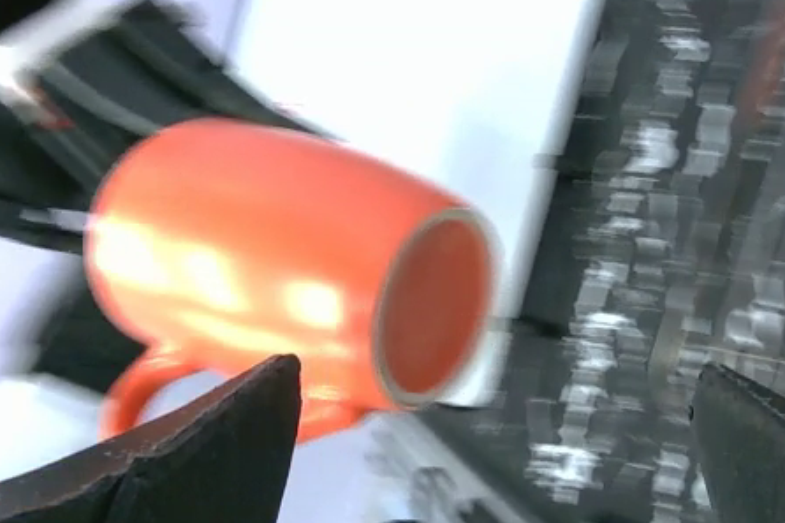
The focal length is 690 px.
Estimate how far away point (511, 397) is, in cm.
64.8
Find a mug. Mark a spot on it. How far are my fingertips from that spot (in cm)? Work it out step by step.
Where the fingertips would meet: at (489, 377), depth ≈ 14.9 cm
Mug: at (247, 243), depth ≈ 17.3 cm
Ahead = object depth - fingertip depth = 17.3 - 14.9 = 2.4 cm
Right of the fingertips ≈ -6.1 cm
Down from the fingertips ≈ -3.0 cm
Total distance = √(ahead² + right² + down²) = √(2.4² + (-6.1)² + (-3.0)²) = 7.2 cm
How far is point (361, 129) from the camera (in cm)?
60.9
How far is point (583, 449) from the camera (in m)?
0.558
